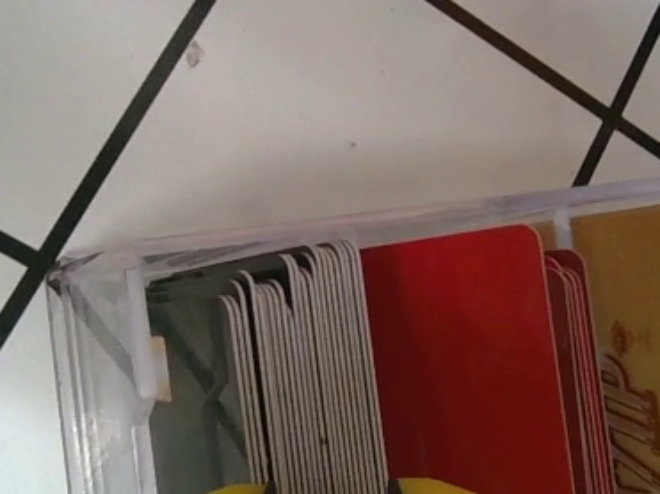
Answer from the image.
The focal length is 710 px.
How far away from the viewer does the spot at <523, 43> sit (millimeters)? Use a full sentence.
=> In camera coordinates, the spot at <523, 43> has a depth of 176mm.
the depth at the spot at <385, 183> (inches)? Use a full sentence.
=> The range from the camera to the spot at <385, 183> is 6.5in.
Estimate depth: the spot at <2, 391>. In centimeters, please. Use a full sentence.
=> In this image, the depth of the spot at <2, 391> is roughly 14.0cm.
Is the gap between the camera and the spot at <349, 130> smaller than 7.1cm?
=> no
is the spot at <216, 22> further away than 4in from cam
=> yes
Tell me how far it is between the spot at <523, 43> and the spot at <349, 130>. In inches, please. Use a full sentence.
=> Between the spot at <523, 43> and the spot at <349, 130>, the distance is 2.0in.
